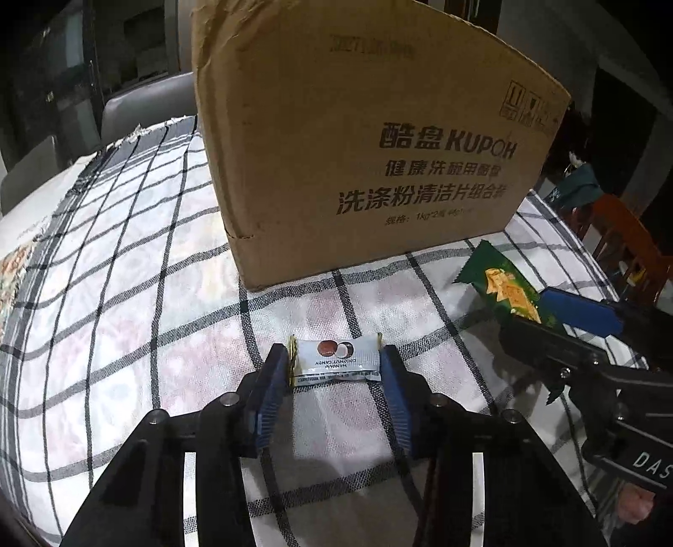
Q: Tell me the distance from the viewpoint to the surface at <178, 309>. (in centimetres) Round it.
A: It's 14 centimetres away.
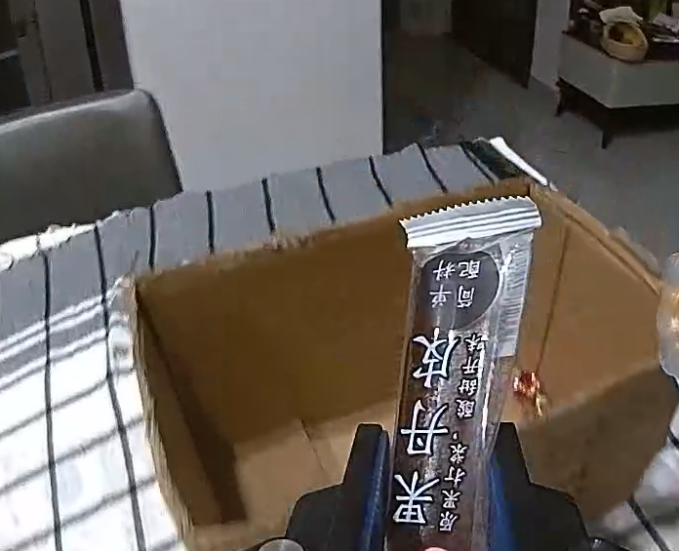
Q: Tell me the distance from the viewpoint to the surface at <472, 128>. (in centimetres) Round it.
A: It's 241 centimetres away.
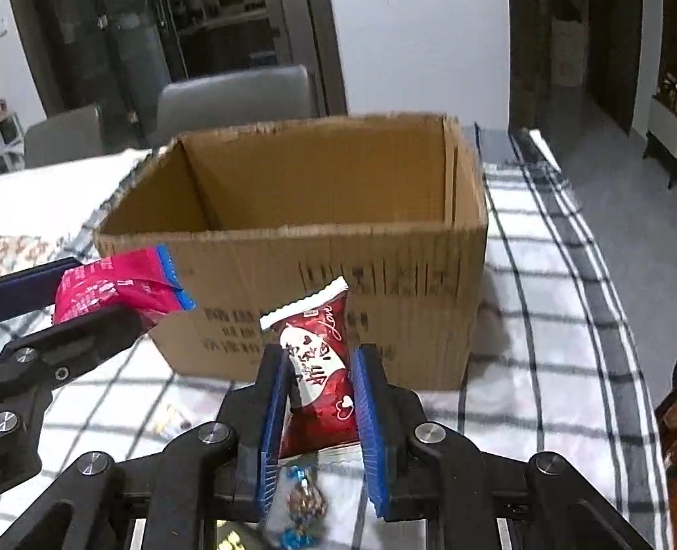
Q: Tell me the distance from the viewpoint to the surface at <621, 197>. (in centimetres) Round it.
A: It's 160 centimetres away.
